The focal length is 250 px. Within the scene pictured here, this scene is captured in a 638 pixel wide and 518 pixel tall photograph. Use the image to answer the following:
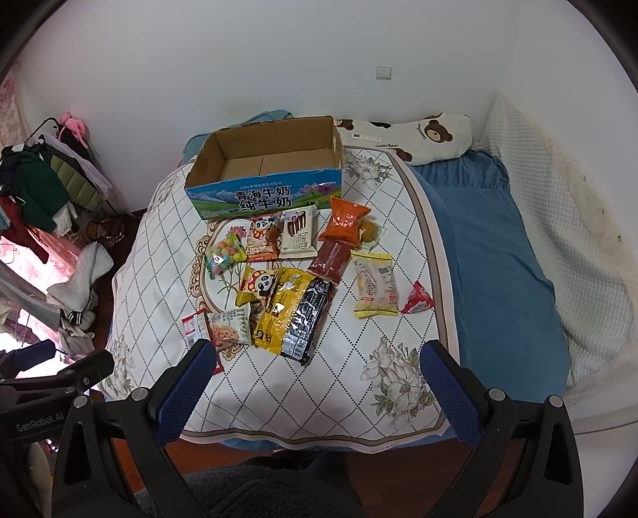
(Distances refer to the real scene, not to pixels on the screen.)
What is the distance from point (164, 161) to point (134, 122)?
39.7 cm

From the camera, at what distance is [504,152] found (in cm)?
101.0

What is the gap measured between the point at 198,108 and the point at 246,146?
971mm

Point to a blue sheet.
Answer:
(491,255)

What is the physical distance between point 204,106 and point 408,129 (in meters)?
1.198

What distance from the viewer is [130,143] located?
1172 mm

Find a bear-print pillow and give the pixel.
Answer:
(423, 135)

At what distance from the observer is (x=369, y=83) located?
103.0 cm

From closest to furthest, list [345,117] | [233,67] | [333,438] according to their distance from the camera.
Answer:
[333,438] < [233,67] < [345,117]

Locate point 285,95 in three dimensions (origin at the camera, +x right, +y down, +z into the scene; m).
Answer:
(-0.173, -0.955, 1.104)

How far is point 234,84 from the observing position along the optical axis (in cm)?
100.9

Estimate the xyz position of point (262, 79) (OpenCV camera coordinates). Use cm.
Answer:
(-28.9, -101.4, 100.4)

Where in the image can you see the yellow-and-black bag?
(293, 319)

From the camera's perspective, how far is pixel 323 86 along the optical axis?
1063 mm

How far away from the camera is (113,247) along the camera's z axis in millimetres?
1564

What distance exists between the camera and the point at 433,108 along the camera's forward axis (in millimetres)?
1101

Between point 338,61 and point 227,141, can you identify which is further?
point 338,61

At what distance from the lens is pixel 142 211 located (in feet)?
5.672

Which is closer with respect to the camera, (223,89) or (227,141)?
(227,141)

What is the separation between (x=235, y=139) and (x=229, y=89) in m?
0.869
